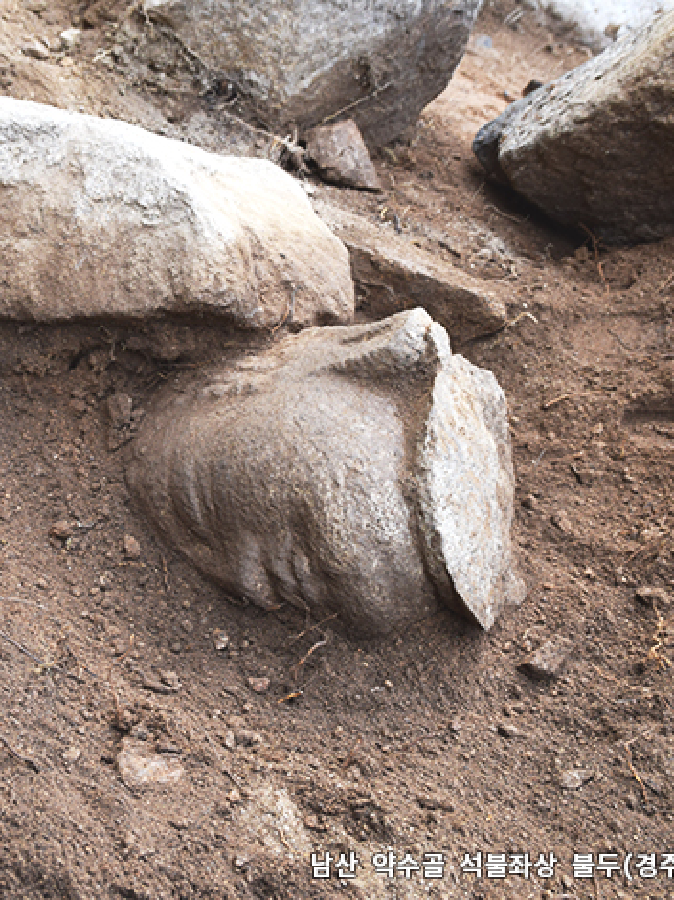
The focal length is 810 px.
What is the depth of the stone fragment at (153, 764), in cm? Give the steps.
Edge pixels: (116, 768), (183, 768)
True size: about 13.4 cm
Apparent size = 183 - 116 = 67 px
Depth = focal length * true size / apparent size = 810 * 13.4 / 67 = 162.0 cm
